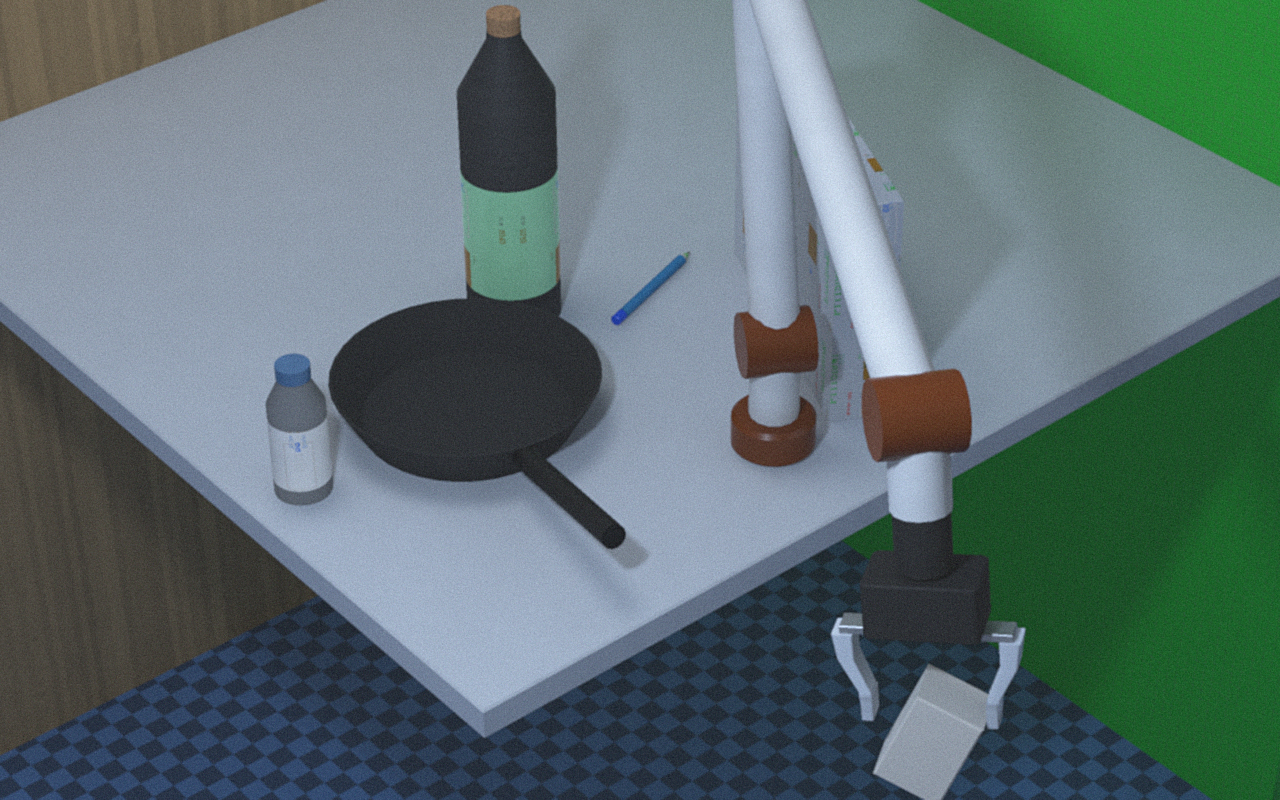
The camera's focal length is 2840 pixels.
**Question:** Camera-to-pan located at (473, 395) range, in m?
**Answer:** roughly 2.53 metres

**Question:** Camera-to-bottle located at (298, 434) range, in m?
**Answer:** roughly 2.36 metres

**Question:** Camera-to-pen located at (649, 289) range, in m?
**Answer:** roughly 2.66 metres

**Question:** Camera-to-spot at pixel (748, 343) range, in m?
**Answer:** roughly 2.38 metres

